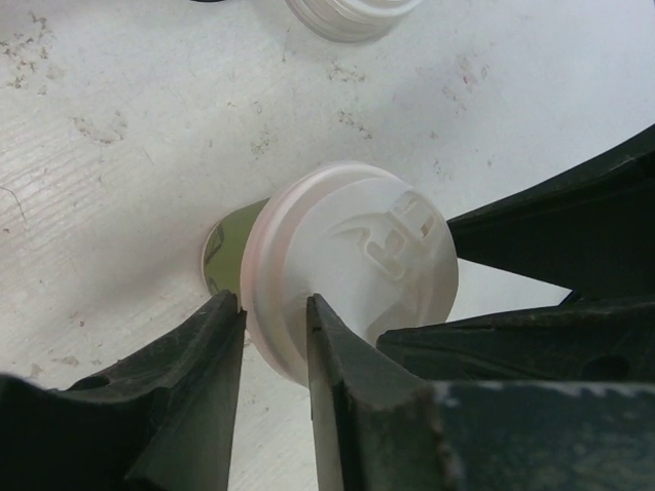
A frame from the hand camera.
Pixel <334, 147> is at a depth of 29 centimeters.
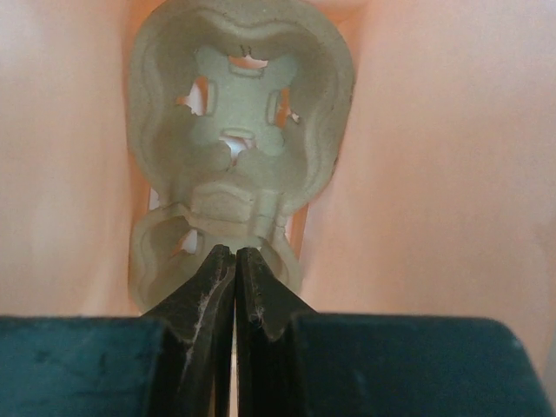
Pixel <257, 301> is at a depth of 9 centimeters.
